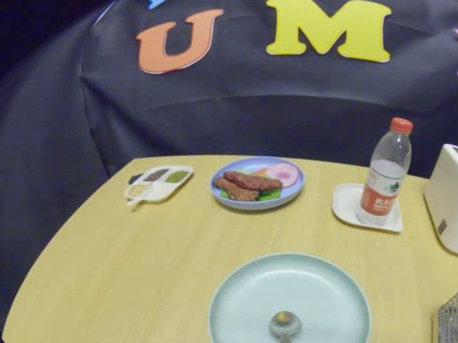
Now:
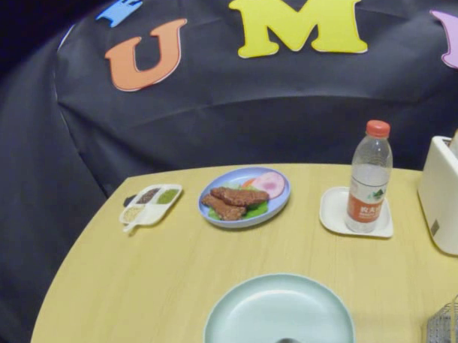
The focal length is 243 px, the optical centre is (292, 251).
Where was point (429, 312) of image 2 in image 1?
[437, 304]
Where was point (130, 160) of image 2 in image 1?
[139, 142]
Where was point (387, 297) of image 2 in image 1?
[397, 286]
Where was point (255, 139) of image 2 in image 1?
[269, 133]
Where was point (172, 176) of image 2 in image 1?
[182, 160]
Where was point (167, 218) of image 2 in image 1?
[175, 196]
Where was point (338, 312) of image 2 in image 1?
[353, 294]
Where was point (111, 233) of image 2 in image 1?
[113, 207]
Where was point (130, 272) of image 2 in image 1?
[129, 245]
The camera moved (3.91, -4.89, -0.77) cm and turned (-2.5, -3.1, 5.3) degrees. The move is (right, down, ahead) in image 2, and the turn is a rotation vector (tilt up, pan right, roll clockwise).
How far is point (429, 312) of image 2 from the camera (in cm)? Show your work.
Same point in image 1: (437, 304)
Lens distortion: too large to triangulate
Depth by eye ≈ 31.7 cm
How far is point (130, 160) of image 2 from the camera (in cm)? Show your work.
Same point in image 1: (139, 142)
Lens distortion: too large to triangulate
Depth by eye ≈ 70.9 cm
